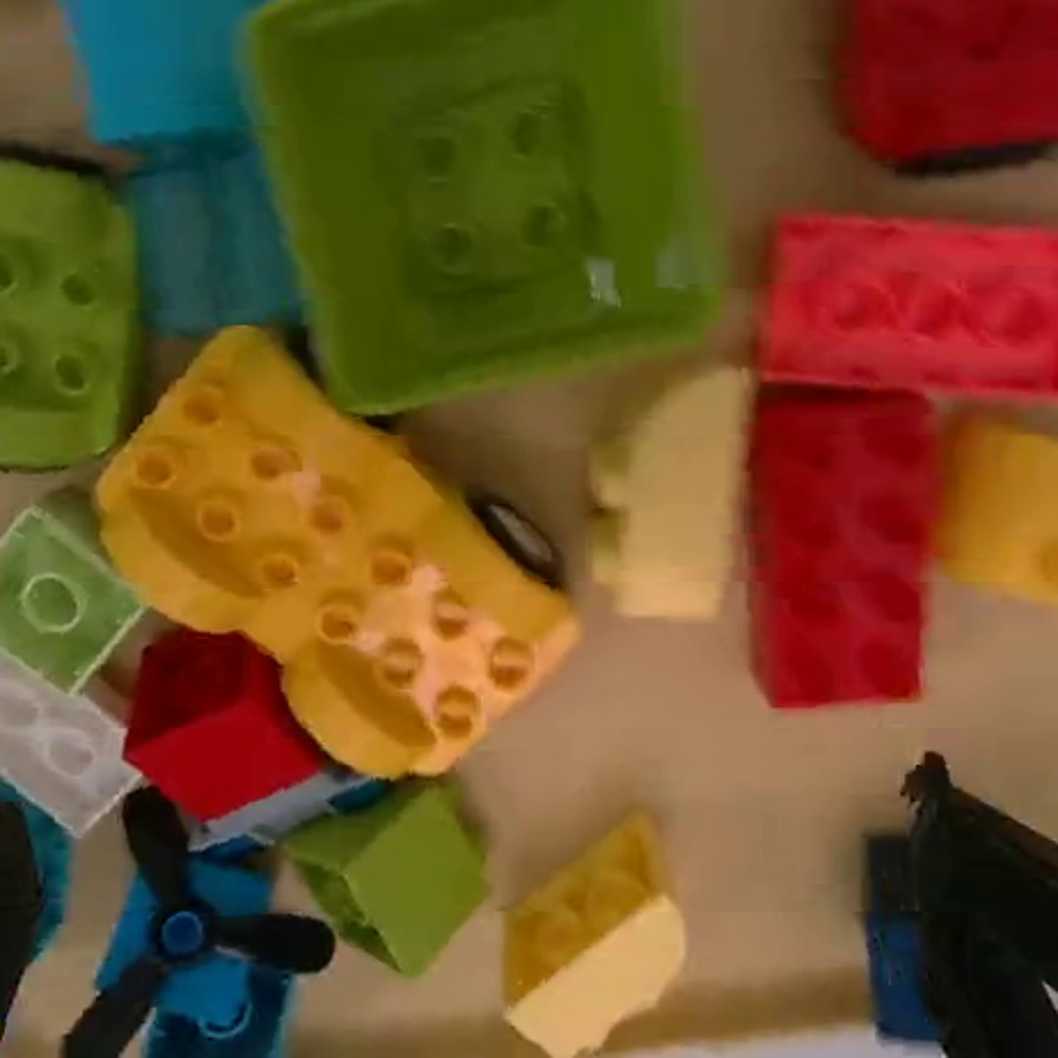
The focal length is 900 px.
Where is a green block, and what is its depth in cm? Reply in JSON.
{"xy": [395, 869], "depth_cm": 19.8}
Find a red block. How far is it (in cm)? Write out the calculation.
Pixel: (885, 303)
Edges: (933, 387), (943, 223)
Size in pixels = √((943 - 933)² + (387 - 223)²) = 164 px
Real size ≈ 3.1 cm
Distance from the camera = focal length × real size / size in pixels = 900 × 3.1 / 164 = 17.0 cm
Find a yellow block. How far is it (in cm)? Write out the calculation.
Pixel: (262, 518)
Edges: (148, 419), (503, 712)
Size in pixels = √((503 - 148)² + (712 - 419)²) = 460 px
Real size ≈ 9.5 cm
Distance from the camera = focal length × real size / size in pixels = 900 × 9.5 / 460 = 18.6 cm
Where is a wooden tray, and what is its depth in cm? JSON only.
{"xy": [1052, 708], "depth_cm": 20.8}
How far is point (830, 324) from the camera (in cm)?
17.3
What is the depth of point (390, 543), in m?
0.180
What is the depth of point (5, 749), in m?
0.209
